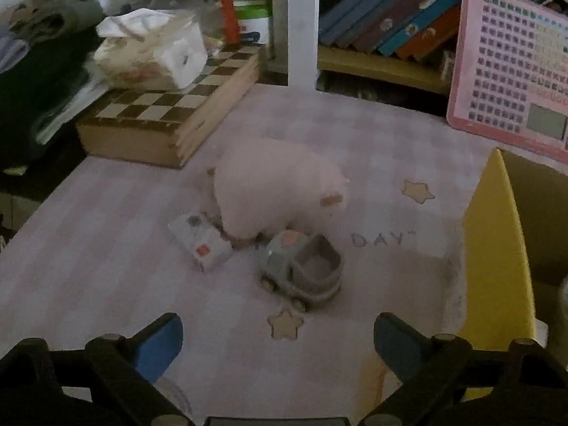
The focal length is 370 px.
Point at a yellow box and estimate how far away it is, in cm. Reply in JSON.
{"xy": [532, 226], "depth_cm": 23.2}
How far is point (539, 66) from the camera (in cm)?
36.9
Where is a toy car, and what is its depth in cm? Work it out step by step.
Location: (302, 266)
Edge pixels: (270, 240), (331, 296)
Size in pixels = sqrt((331 - 270)^2 + (296 - 240)^2) = 83 px
Real size ≈ 5.8 cm
Distance = focal length * real size / size in pixels = 370 * 5.8 / 83 = 25.9 cm
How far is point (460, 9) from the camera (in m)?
0.41
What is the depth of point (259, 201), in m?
0.28
